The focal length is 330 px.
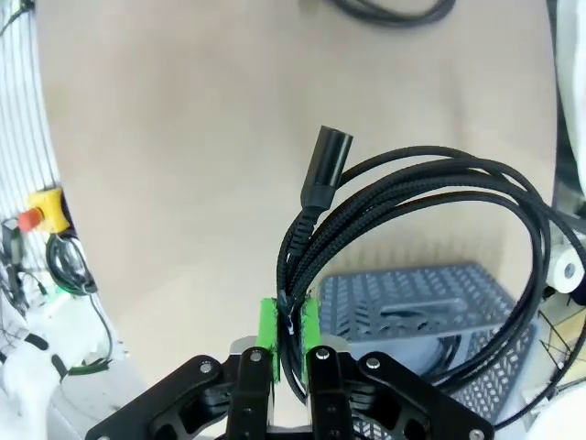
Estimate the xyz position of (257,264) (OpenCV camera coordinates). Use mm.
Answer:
(-39, 41, 367)

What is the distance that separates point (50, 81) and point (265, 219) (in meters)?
0.318

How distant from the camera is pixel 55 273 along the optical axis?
21.42 inches

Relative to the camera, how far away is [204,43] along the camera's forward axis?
10.91 inches

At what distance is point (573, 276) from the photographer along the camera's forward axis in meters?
1.116

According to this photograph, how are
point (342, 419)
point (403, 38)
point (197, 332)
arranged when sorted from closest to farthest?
point (342, 419), point (403, 38), point (197, 332)

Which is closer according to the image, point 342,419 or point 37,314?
point 342,419

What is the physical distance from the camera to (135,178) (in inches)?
13.29

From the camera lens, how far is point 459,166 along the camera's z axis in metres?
0.125

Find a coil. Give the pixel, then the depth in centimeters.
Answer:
[403, 188], 12.7 centimeters

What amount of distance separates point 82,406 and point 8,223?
239.0 centimetres

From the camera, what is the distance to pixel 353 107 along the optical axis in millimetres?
293

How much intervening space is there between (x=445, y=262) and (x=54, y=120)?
0.496 m

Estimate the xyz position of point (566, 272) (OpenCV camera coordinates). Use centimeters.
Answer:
(127.0, 20.8, 114.8)

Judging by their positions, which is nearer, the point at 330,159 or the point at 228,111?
the point at 330,159

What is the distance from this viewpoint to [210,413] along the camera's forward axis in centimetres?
9.4

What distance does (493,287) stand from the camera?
287 millimetres
